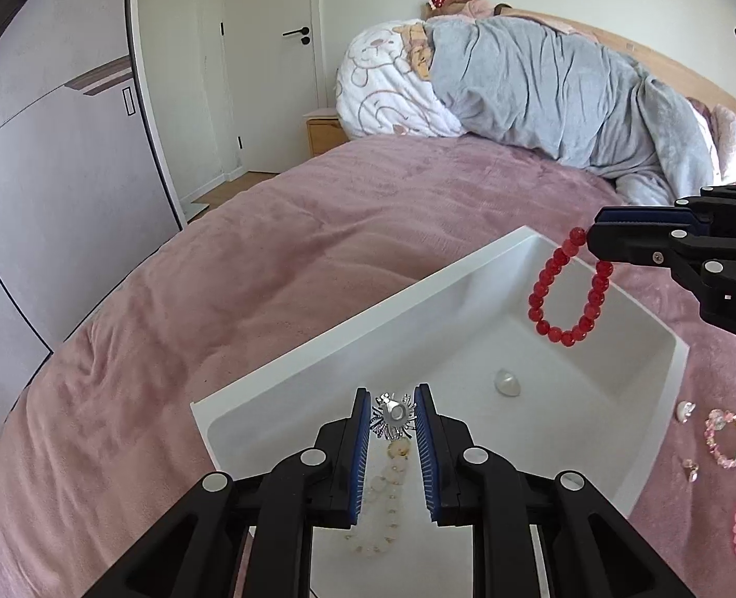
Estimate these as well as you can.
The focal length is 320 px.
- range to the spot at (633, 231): 9.6 centimeters.
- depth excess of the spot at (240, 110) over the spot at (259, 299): 156.4 centimeters.
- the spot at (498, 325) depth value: 29.8 centimeters.
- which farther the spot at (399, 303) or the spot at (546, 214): The spot at (546, 214).
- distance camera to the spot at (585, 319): 14.2 centimeters.
